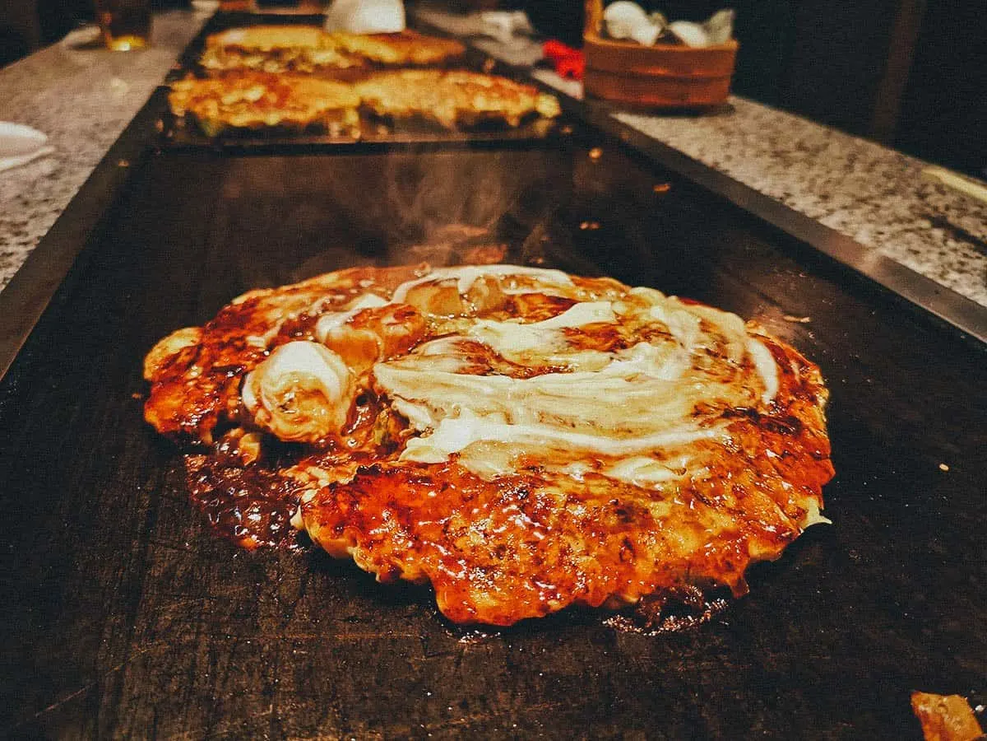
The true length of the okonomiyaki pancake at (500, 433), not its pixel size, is 8.3in.
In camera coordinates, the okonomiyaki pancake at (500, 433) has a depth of 9.4in.
